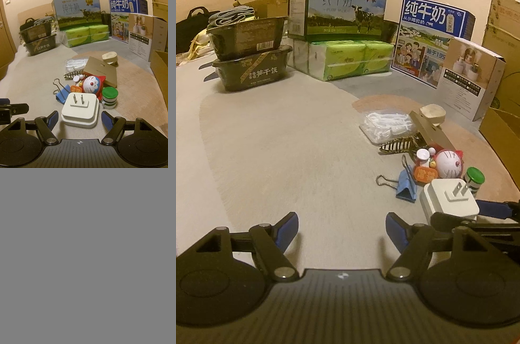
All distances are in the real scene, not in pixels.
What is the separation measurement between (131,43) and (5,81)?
58.6 centimetres

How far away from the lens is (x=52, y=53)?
44.8 cm

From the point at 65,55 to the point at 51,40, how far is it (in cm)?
18.3

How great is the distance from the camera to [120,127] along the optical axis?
0.073 metres

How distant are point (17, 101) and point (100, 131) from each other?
0.230 metres

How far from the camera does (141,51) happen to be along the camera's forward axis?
0.326m

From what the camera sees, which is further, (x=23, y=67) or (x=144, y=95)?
(x=23, y=67)

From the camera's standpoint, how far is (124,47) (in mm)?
419

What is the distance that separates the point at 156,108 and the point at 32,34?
59.5 cm

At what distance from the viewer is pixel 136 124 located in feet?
0.237

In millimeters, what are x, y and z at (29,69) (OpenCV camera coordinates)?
(-224, -63, 357)

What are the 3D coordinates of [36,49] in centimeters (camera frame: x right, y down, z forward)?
(-26.7, -19.9, 47.2)

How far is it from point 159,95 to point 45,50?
22.02 inches

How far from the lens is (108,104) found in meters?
0.173

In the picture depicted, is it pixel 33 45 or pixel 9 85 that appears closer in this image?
pixel 9 85

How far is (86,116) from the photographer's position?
14.3 centimetres

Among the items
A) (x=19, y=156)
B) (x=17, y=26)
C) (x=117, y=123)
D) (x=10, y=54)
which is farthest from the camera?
(x=10, y=54)

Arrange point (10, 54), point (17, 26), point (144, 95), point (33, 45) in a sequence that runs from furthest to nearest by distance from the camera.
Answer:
1. point (10, 54)
2. point (17, 26)
3. point (33, 45)
4. point (144, 95)

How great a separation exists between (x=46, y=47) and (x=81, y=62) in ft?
1.073

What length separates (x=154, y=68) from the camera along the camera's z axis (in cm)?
23.8

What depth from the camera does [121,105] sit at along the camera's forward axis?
0.183 metres

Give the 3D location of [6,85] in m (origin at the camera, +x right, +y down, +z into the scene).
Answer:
(-0.307, 0.000, 0.298)

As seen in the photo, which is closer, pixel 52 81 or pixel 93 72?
pixel 93 72
